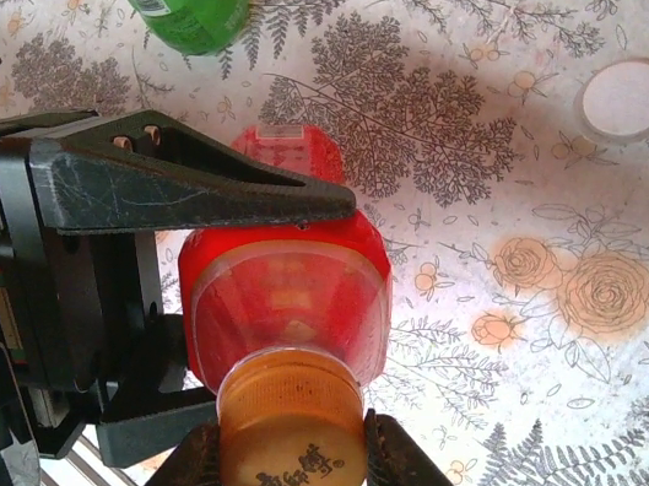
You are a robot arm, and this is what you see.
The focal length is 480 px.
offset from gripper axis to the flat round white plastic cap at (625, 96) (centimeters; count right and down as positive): (17.3, -4.8)
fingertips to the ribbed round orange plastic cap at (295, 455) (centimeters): 0.9
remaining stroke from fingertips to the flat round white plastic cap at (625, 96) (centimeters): 18.8
